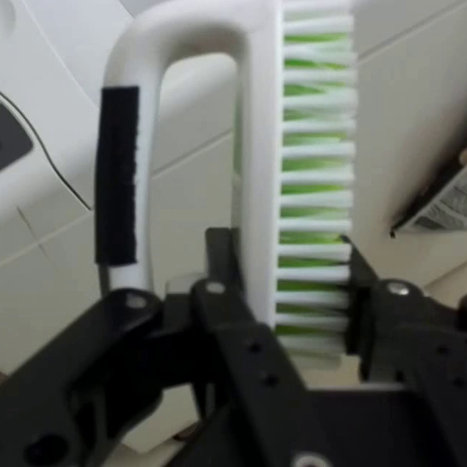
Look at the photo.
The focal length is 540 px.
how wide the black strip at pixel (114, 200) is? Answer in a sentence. It measures about 10 millimetres.
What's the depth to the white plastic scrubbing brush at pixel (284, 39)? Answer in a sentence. Its depth is about 138 millimetres.
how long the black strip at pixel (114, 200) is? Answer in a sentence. That's around 46 millimetres.
